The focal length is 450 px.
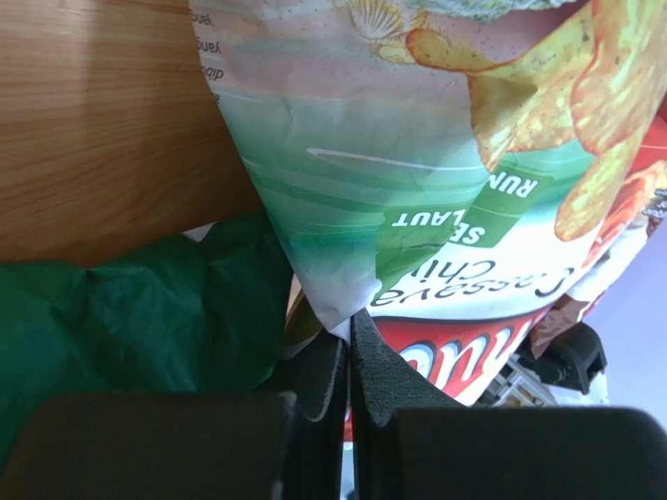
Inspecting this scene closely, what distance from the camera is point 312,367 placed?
91mm

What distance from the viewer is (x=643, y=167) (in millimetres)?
256

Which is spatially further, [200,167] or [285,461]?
[200,167]

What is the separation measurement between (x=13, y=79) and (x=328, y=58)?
0.066 meters

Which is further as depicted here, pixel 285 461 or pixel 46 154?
pixel 46 154

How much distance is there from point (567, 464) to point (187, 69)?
0.122 meters

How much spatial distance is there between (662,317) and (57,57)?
91.8 cm

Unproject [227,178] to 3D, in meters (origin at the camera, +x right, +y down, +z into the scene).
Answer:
(-0.036, -0.024, 0.154)

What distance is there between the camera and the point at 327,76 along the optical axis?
0.089 metres

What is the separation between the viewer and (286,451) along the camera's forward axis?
0.033 m

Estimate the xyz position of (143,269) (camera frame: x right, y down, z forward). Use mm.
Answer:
(-57, 6, 137)

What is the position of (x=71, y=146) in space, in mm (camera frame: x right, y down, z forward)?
(-64, -25, 113)

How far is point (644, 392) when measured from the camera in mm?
802

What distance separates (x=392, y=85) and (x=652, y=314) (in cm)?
87.7

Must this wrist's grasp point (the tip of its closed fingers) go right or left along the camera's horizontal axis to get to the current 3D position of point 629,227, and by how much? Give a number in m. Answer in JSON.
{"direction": "right", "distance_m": 0.243}

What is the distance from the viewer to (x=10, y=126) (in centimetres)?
10.1

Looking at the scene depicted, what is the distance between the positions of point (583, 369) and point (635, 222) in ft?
0.844

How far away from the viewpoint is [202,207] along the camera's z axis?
0.155 meters

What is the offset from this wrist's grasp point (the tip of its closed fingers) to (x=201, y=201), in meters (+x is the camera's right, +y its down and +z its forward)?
(-0.049, -0.037, 0.004)

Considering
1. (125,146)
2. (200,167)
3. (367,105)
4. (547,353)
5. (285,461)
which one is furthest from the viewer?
(547,353)

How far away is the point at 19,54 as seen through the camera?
3.71 inches

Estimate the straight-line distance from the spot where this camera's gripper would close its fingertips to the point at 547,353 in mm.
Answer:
496

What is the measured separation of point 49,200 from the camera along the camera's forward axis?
118 mm

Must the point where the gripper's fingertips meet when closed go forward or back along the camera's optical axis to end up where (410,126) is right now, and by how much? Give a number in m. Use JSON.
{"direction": "back", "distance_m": 0.056}

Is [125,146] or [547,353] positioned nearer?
[125,146]

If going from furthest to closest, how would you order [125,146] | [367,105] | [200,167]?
1. [200,167]
2. [125,146]
3. [367,105]

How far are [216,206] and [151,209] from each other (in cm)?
2.4
